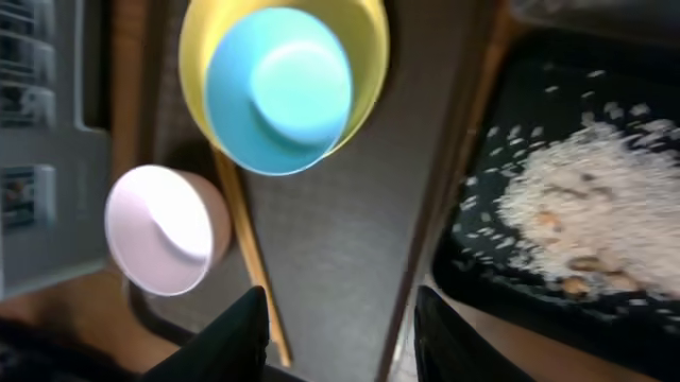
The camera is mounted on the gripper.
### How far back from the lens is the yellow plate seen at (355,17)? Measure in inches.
Roughly 10.5 in.

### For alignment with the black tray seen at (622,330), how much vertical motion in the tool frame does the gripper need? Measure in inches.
4.9 in down.

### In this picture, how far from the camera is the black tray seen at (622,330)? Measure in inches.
Roughly 9.7 in.

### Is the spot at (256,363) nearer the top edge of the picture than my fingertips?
No.

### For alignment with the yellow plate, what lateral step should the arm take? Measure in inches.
0.5 in right.

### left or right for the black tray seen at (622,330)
Right.

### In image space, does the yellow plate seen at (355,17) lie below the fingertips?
No.

